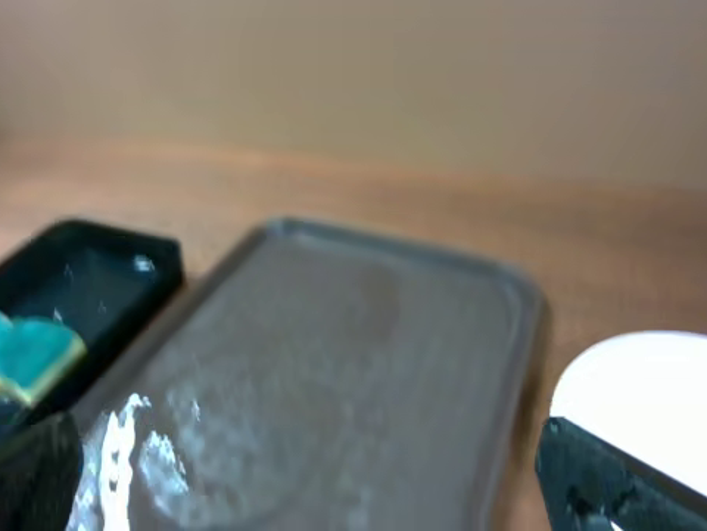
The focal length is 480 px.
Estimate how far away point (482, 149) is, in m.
0.58
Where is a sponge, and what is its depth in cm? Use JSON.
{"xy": [11, 356], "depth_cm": 39.1}
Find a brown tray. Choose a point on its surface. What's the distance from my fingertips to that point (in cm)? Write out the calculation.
Where the fingertips would meet: at (308, 439), depth ≈ 9.5 cm
Brown tray: at (305, 404), depth ≈ 36.4 cm
Forward = object depth - fingertip depth = 36.4 - 9.5 = 26.9 cm
Right of the fingertips ≈ -0.3 cm
Down from the fingertips ≈ 7.3 cm
Straight-line distance = √(forward² + right² + down²) = √(26.9² + (-0.3)² + 7.3²) = 27.9 cm
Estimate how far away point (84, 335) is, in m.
0.45
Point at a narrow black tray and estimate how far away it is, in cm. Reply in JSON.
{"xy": [93, 278], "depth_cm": 51.7}
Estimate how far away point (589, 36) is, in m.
0.47
